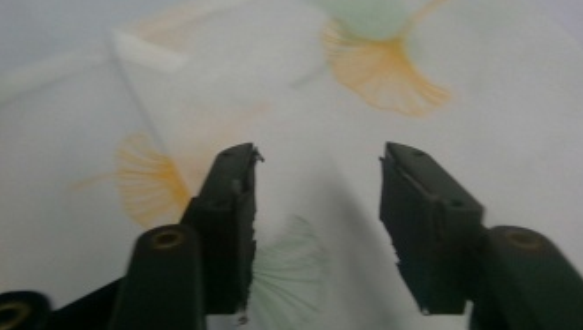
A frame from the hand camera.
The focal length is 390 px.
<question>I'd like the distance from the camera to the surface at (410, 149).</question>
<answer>9 cm</answer>
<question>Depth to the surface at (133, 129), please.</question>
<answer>14 cm</answer>
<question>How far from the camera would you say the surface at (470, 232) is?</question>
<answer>7 cm</answer>
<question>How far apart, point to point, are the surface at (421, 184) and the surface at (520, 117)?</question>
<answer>9 cm</answer>
